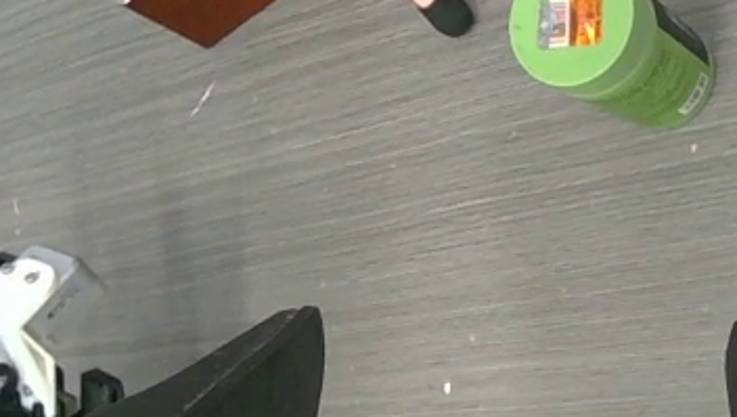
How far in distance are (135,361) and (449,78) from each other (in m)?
0.278

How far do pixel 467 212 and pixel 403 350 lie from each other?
0.082m

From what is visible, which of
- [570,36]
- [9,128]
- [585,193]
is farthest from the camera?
[9,128]

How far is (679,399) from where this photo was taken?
38.9 cm

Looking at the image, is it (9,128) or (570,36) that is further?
(9,128)

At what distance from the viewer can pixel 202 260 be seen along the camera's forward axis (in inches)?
22.51

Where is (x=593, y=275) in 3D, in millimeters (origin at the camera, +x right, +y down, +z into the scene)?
(107, 32, 418)

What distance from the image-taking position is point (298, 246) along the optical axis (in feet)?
1.732

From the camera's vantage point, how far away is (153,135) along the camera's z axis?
0.606 m

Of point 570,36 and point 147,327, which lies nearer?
point 570,36

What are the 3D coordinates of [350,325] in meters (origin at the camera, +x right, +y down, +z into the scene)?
(-0.007, 0.064, 0.502)

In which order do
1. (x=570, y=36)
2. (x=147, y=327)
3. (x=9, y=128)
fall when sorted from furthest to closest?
1. (x=9, y=128)
2. (x=147, y=327)
3. (x=570, y=36)

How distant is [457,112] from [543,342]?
127 mm

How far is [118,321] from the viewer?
2.010 ft

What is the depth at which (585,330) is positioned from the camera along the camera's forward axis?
0.419m

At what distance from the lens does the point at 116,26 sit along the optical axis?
63.5cm

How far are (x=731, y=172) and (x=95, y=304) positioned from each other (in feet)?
1.383

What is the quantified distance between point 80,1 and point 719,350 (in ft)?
1.596

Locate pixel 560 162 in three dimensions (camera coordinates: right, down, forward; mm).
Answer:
(94, -23, 434)

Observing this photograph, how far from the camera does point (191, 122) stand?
1.924ft

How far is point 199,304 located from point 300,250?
0.272ft

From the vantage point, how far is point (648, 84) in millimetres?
338
